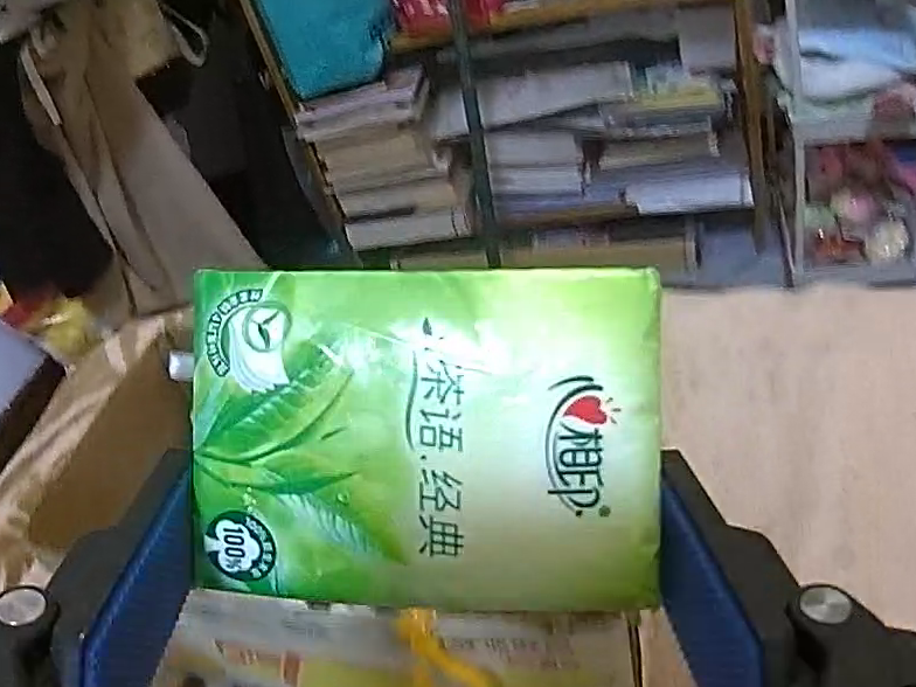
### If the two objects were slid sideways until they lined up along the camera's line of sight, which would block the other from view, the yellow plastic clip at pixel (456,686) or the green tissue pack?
The green tissue pack

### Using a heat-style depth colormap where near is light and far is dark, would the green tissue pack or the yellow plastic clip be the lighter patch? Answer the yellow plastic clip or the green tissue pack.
The green tissue pack

